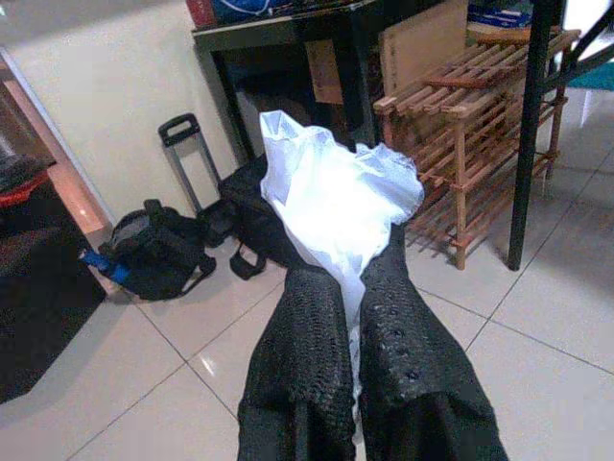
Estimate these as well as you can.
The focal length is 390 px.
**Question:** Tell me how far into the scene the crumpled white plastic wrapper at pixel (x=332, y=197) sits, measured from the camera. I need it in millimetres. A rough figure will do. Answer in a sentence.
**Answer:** The depth is 93 millimeters.

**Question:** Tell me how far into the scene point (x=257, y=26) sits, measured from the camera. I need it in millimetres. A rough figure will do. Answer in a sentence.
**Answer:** The depth is 1041 millimeters.

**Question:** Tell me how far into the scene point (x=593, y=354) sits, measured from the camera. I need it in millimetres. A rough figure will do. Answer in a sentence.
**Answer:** The depth is 783 millimeters.

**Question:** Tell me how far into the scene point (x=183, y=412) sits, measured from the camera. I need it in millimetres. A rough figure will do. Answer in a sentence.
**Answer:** The depth is 868 millimeters.

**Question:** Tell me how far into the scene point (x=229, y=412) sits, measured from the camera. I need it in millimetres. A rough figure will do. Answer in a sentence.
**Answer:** The depth is 843 millimeters.

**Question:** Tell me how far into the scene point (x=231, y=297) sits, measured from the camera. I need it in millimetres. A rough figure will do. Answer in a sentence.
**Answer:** The depth is 1116 millimeters.

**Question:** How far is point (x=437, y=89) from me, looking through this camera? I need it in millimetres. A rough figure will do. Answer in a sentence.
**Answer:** It's about 950 millimeters away.

